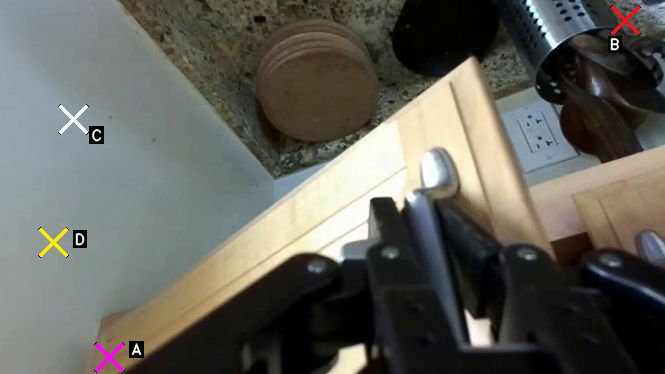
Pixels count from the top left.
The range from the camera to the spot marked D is 16.5 inches.
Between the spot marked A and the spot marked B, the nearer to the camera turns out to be the spot marked A.
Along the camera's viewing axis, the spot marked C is 19.0 inches out.
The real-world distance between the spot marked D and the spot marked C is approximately 5.0 inches.
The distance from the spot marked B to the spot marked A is 30.6 inches.
